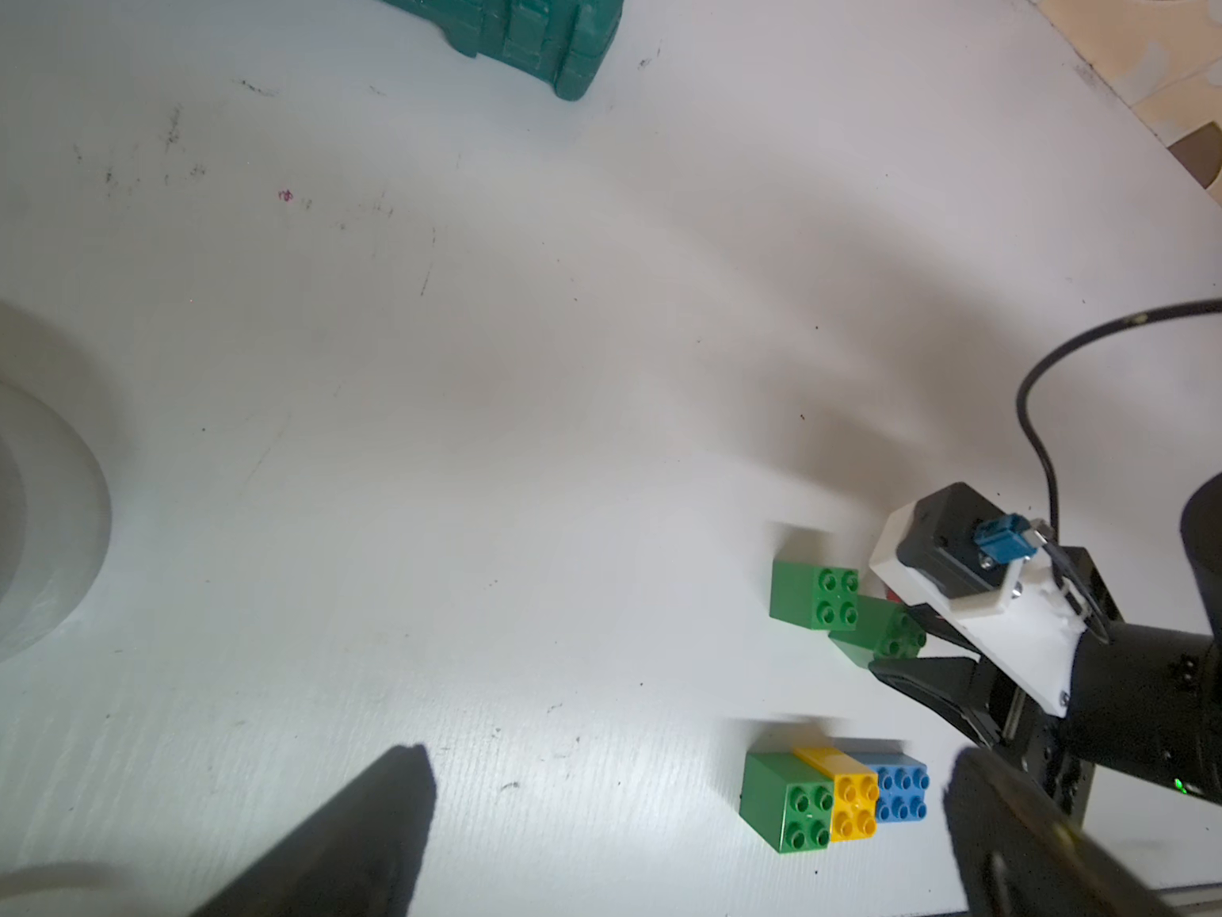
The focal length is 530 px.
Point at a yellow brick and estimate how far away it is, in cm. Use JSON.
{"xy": [853, 823], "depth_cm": 27.9}
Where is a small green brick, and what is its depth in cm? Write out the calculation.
Pixel: (811, 589)
Edges: (771, 592), (855, 601)
Size in pixels = √((855 − 771)² + (601 − 592)²) = 84 px
Real size ≈ 4.6 cm
Depth = focal length × real size / size in pixels = 530 × 4.6 / 84 = 29.0 cm
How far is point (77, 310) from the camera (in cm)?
18.6
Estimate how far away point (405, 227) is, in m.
0.235
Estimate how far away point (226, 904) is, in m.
0.061
